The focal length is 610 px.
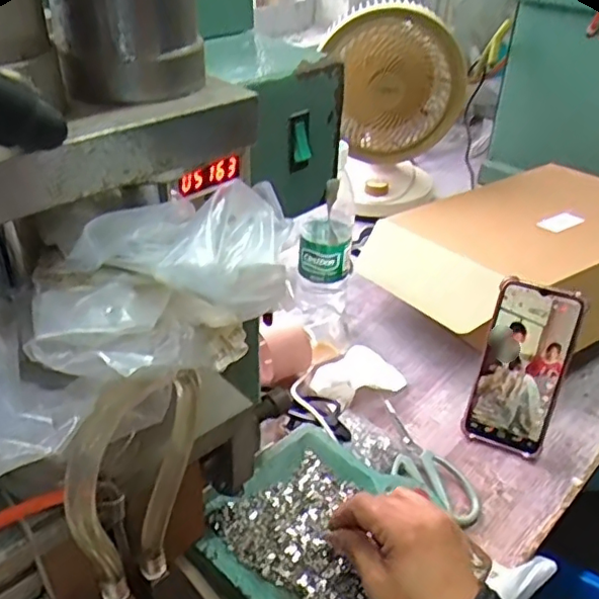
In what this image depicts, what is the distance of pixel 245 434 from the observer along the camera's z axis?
25.1 cm

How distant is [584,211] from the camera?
111.2 cm

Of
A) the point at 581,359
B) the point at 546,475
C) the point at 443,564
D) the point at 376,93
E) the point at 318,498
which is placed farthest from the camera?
the point at 376,93

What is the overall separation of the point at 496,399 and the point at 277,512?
26.8cm

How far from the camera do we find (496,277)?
73.8 centimetres

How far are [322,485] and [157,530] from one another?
301 mm

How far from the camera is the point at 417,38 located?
95.5 centimetres

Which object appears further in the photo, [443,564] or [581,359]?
[581,359]

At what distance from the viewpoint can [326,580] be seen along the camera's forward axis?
0.441 metres

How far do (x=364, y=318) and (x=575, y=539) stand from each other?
0.920m

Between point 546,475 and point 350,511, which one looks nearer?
point 350,511

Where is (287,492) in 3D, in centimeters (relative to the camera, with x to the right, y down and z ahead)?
(-0.9, 15.6, 49.7)

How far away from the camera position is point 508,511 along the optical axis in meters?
0.564

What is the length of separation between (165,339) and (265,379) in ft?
1.718

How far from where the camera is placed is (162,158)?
159 millimetres

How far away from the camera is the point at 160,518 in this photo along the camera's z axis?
221 millimetres

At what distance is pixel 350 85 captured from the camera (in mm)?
996

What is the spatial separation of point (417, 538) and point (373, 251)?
58.4 centimetres

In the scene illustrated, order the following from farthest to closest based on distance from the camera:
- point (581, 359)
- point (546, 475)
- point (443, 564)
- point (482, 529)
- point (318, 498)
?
1. point (581, 359)
2. point (546, 475)
3. point (482, 529)
4. point (318, 498)
5. point (443, 564)

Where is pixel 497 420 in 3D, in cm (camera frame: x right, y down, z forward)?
(20.2, 12.3, 62.8)

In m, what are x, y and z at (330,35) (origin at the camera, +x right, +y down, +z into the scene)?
(0.043, -0.367, 0.860)

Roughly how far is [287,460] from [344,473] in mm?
49

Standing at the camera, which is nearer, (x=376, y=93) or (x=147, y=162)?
(x=147, y=162)
